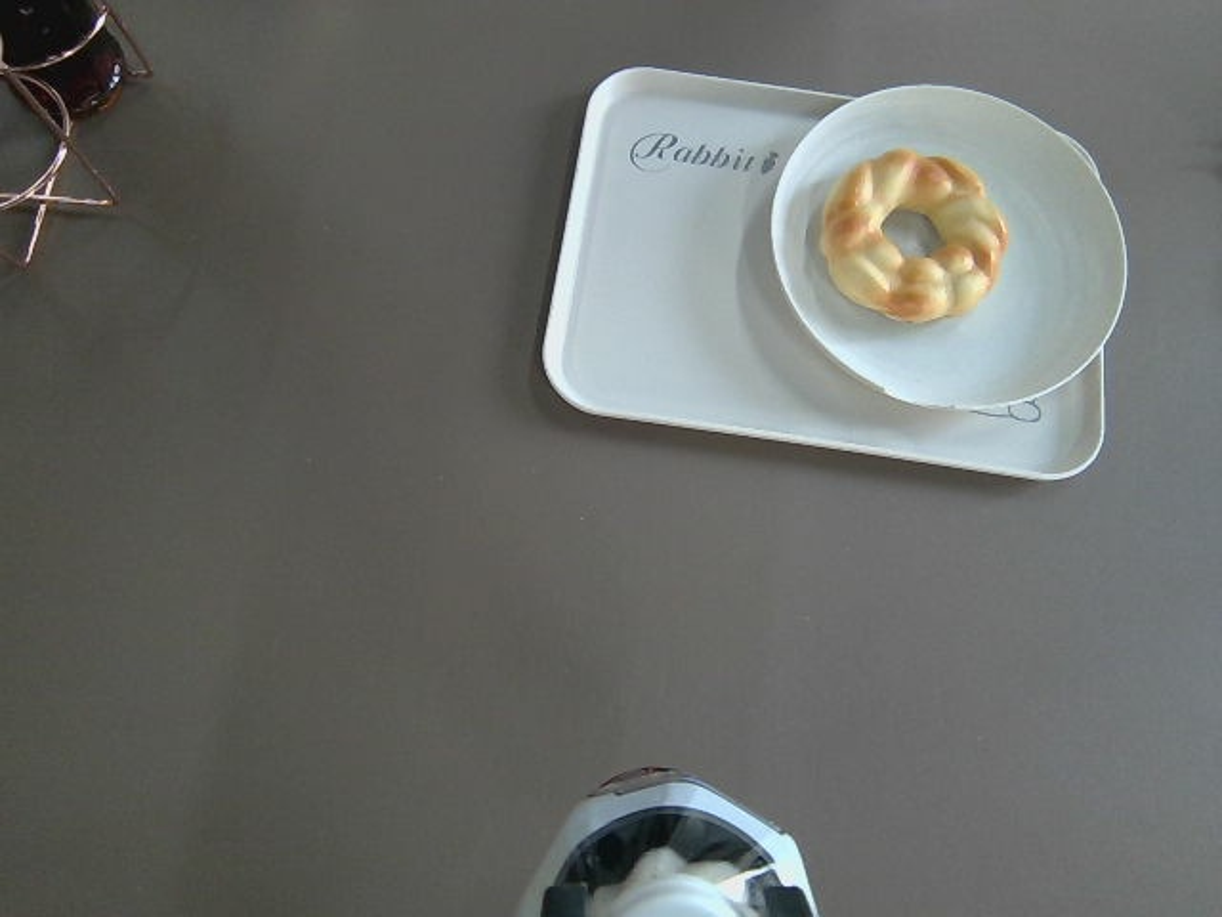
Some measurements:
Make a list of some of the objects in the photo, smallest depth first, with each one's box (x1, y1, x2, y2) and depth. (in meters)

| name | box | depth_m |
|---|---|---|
| dark glass bottle | [0, 0, 126, 118] | 0.456 |
| braided bread ring | [821, 149, 1008, 323] | 0.479 |
| white rectangular tray | [544, 69, 1104, 480] | 0.499 |
| white plate | [771, 86, 1127, 411] | 0.500 |

